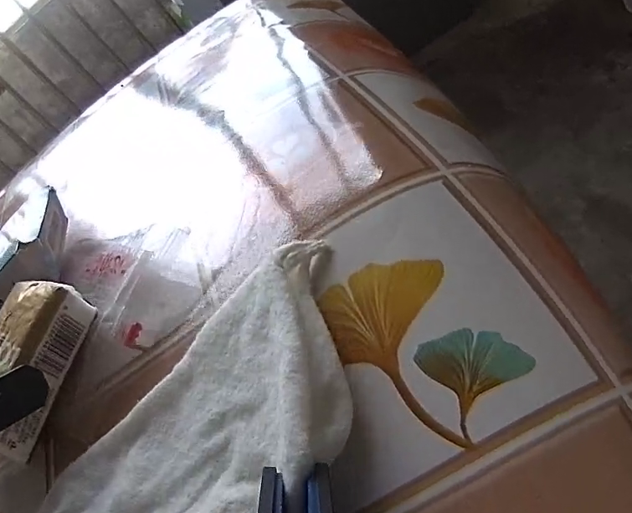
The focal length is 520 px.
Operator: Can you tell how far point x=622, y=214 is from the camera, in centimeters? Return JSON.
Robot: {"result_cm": 68.7}
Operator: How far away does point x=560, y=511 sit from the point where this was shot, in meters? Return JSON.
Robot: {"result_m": 0.099}
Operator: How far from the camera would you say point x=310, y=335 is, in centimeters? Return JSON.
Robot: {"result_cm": 15.4}
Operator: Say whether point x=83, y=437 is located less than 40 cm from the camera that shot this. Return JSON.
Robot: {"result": true}
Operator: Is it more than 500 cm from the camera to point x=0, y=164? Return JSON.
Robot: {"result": false}
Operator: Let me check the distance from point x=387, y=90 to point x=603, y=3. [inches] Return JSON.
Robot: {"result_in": 46.9}
